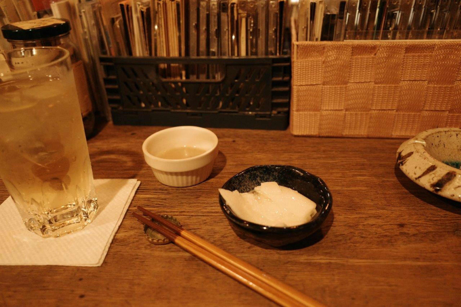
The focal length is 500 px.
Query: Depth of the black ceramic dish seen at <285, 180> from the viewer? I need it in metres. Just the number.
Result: 0.464
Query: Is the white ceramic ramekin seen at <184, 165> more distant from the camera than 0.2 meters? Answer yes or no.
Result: yes
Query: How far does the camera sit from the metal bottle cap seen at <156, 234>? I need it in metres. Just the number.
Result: 0.436
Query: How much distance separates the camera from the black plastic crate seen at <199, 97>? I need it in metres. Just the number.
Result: 0.601
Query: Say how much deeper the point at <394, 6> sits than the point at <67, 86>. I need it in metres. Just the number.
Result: 0.095
